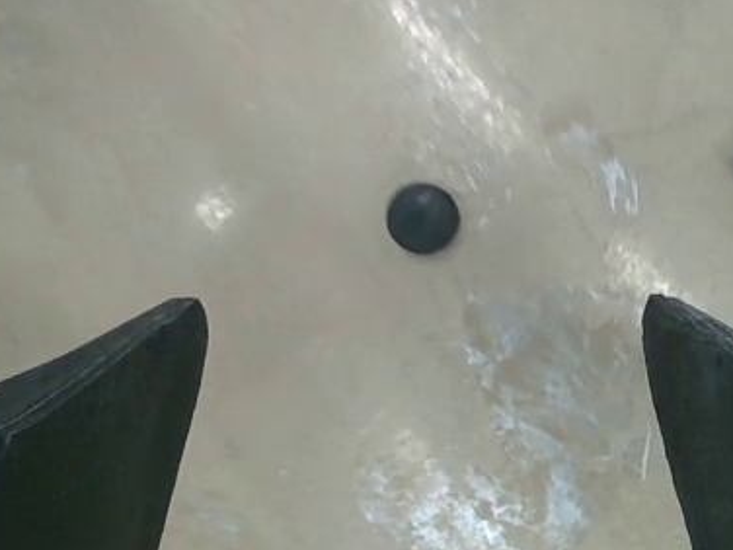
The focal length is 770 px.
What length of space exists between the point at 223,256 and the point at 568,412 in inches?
6.53

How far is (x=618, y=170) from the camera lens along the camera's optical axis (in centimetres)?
30.7

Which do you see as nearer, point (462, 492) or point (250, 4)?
point (462, 492)

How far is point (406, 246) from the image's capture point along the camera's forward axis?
0.324 meters

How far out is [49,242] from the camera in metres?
0.379

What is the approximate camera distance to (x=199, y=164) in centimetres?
35.9

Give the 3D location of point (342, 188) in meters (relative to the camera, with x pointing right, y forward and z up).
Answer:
(-0.010, 0.340, 0.038)

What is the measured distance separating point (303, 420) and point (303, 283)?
0.193 ft

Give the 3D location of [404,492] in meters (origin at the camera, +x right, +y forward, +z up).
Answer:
(0.016, 0.326, -0.090)

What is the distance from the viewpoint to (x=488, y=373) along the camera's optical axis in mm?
319

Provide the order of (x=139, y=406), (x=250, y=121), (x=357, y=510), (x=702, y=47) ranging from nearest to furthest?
1. (x=139, y=406)
2. (x=702, y=47)
3. (x=357, y=510)
4. (x=250, y=121)

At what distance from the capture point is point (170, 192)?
1.191 ft

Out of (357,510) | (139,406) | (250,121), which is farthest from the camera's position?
(250,121)

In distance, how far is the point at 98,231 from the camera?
37.2 cm

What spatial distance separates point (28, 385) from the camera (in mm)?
106

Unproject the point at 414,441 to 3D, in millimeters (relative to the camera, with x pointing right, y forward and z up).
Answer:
(20, 326, -69)

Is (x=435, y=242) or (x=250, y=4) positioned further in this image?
(x=250, y=4)

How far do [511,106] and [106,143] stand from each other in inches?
7.63

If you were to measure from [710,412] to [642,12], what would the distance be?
0.247 meters

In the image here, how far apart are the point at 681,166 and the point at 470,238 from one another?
91 millimetres

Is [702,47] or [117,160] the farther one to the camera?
[117,160]

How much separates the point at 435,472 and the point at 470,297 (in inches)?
2.92

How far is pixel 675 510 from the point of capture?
29.6 centimetres
